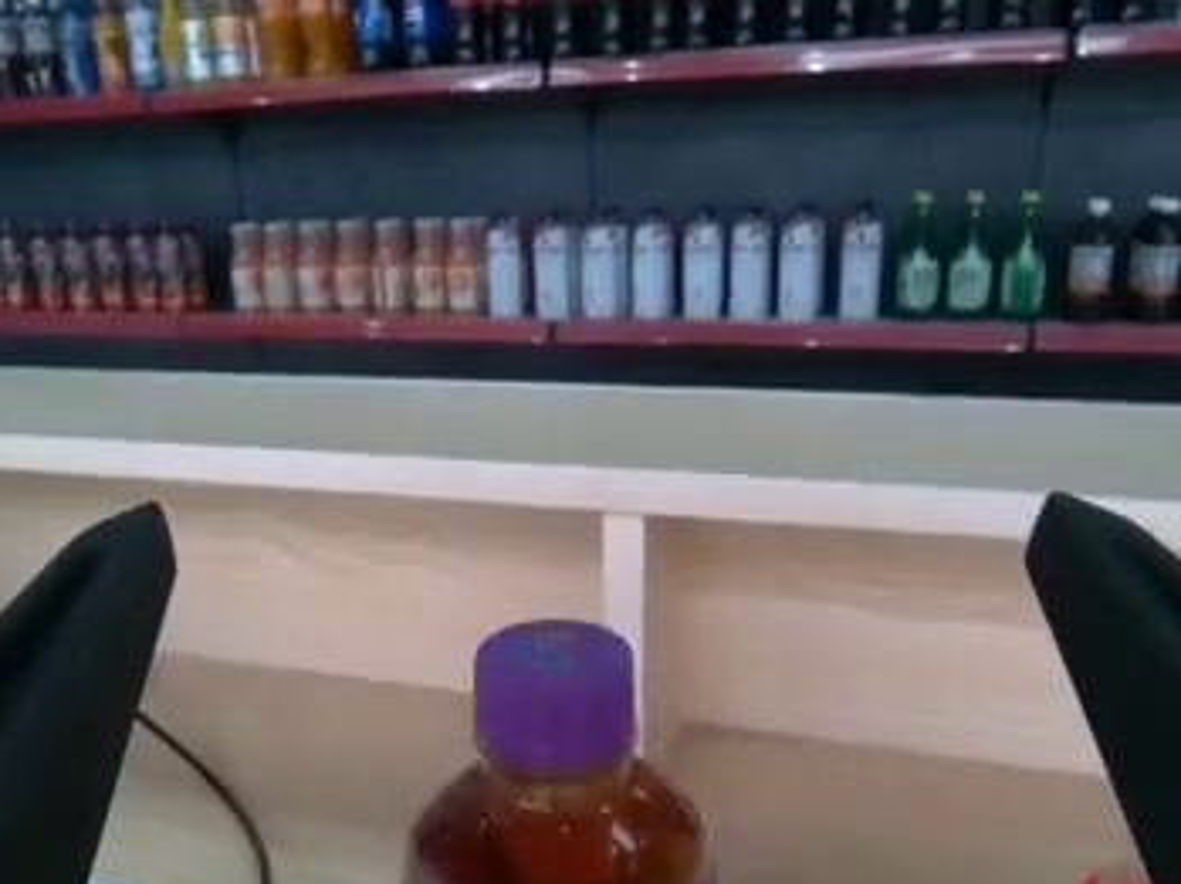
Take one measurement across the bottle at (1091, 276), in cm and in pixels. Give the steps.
Real size ≈ 17.5 cm
Opposite edges: (1091, 198), (1091, 320)
Size in pixels = 320 - 198 = 122 px
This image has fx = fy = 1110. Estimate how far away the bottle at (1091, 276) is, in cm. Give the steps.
Depth = focal length * real size / size in pixels = 1110 * 17.5 / 122 = 159.2 cm
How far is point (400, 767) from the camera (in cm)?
52.8
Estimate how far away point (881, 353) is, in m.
1.71
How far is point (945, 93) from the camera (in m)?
1.65
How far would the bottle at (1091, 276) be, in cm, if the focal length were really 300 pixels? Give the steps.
Depth = focal length * real size / size in pixels = 300 * 17.5 / 122 = 43.0 cm
